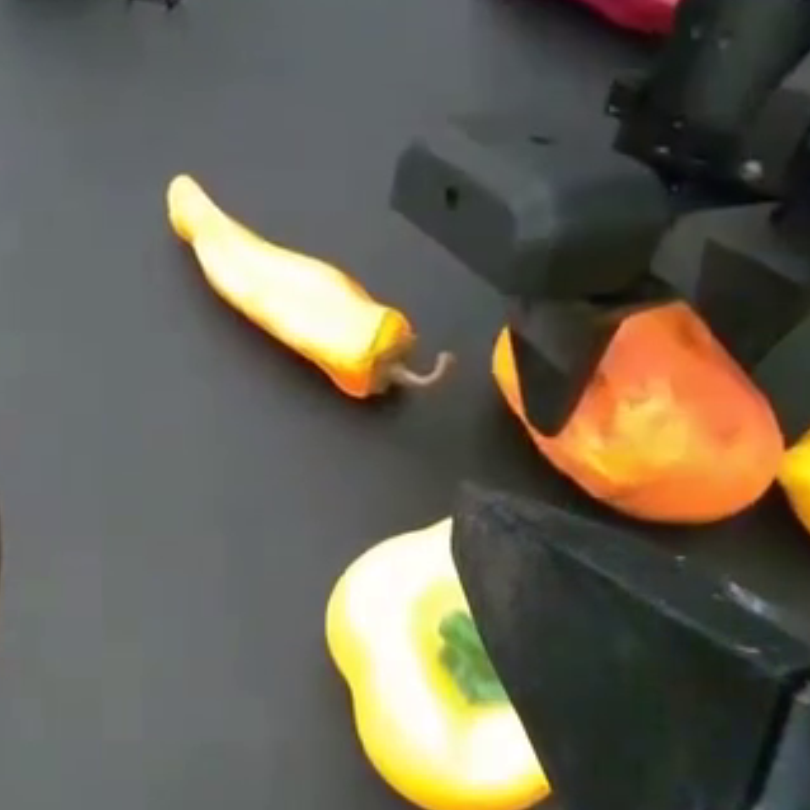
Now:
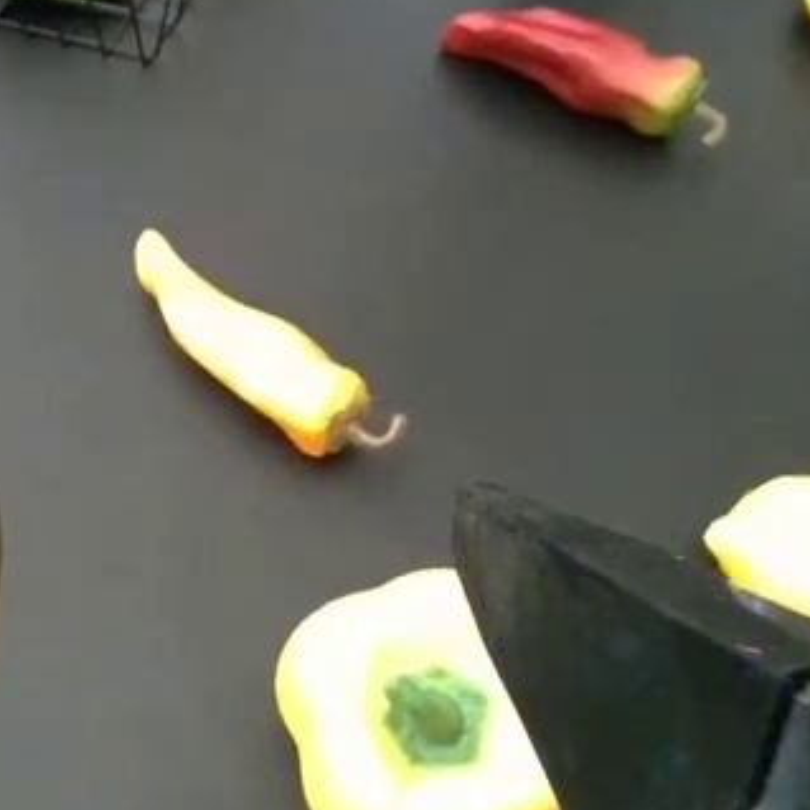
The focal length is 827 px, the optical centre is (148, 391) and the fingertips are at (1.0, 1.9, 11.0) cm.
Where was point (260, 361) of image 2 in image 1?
[298, 304]
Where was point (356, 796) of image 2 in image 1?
[412, 735]
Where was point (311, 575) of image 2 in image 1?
[357, 518]
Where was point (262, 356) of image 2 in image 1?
[301, 299]
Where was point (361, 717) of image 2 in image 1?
[415, 656]
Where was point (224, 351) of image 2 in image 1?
[262, 295]
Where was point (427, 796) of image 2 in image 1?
[485, 733]
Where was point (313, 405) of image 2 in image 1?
[355, 346]
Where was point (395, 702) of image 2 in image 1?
[450, 640]
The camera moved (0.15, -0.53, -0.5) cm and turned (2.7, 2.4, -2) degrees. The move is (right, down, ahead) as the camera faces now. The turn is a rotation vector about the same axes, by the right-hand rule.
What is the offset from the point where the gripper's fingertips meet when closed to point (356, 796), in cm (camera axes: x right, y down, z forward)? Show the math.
Same point in image 1: (412, 735)
Lens distortion: small
Corrected for the turn = (412, 735) rotated by (-2.7, -2.4, 2) degrees = (367, 786)
Disparity in x = 367 - 356 = 11 px
Pixels from centre = 367 - 148 = 219 px
Depth = (focal length × move right - pixels from centre × move ahead) / disparity = (827 × 0.15 - 219 × (-0.5)) / 11 = (124.05 - (-109.5)) / 11 = 233.55 / 11 = 21.2 cm
Right of the camera = (x - centre x) × depth / focal length = (356 - 148) × 21.2 / 827 = 5.3 cm
Down from the camera = (y - centre y) × depth / focal length = (796 - 391) × 21.2 / 827 = 10.4 cm
Offset = (right, down, depth) - fingertips = (5.3, 10.4, 21.2) - (1.0, 1.9, 11.0) = (4.3, 8.5, 10.2) cm
Would the fingertips close on that exact spot? no
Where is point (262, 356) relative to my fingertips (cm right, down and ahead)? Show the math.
Same point in image 1: (301, 299)
Lens distortion: small, but the parallax is too slight for a reliable depth
Depth by eye ≈ 31.8 cm
Right of the camera = (x - centre x) × depth / focal length = (262 - 148) × 31.8 / 827 = 4.4 cm
Down from the camera = (y - centre y) × depth / focal length = (356 - 391) × 31.8 / 827 = -1.3 cm
Offset = (right, down, depth) - fingertips = (4.4, -1.3, 31.8) - (1.0, 1.9, 11.0) = (3.4, -3.2, 20.8) cm
Would the fingertips close on that exact spot? no
